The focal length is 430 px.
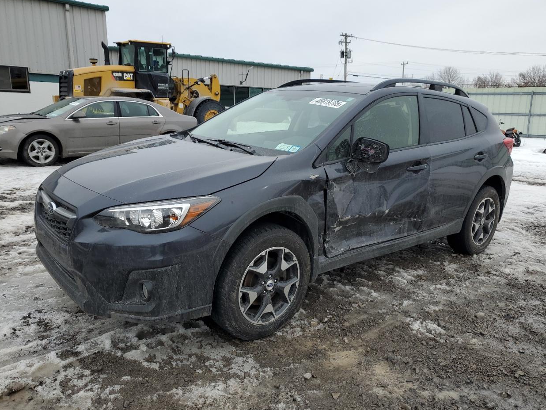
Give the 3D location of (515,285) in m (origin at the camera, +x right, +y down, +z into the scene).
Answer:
(2.22, 0.73, 3.95)

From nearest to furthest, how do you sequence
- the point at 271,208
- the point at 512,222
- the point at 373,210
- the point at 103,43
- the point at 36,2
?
the point at 271,208 < the point at 373,210 < the point at 512,222 < the point at 103,43 < the point at 36,2

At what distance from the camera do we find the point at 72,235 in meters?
2.46

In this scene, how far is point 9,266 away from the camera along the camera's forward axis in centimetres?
388

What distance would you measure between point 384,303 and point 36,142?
8139mm

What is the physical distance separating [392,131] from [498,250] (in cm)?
225

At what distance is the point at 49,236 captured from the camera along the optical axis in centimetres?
273

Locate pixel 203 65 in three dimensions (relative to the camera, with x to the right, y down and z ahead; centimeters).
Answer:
(-423, -851, 2646)

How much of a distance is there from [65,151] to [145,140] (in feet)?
20.8

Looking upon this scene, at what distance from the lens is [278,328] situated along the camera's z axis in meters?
2.96

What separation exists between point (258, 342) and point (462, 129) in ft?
9.46

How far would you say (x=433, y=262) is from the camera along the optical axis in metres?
4.44

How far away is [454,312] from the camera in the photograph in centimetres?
340

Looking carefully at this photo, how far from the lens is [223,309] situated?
2.62 metres

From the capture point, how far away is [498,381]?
2570mm

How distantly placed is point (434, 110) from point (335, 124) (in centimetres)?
133

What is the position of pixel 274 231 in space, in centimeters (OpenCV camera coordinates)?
(1, 17, 275)

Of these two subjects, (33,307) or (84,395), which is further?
(33,307)

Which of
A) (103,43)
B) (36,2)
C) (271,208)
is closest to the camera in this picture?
(271,208)

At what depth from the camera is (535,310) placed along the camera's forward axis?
349 cm

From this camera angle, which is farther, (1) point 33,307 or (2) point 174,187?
(1) point 33,307

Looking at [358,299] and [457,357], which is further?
[358,299]

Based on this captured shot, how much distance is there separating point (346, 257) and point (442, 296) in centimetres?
105
